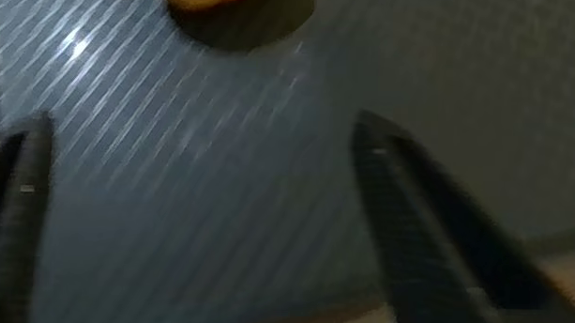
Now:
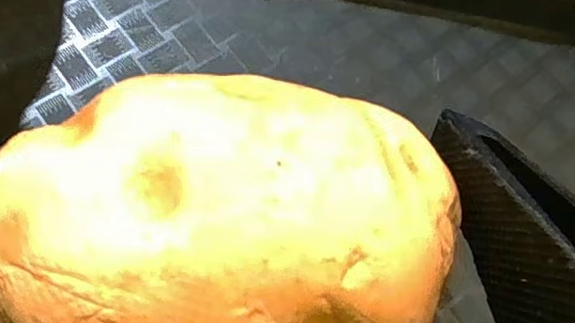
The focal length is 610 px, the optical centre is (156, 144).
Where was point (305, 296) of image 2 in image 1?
out of view
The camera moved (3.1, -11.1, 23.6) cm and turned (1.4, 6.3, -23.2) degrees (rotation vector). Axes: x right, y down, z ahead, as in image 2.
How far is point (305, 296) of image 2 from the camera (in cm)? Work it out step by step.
In image 1: out of view, so can't triangulate
Estimated depth ~ 8.6 cm
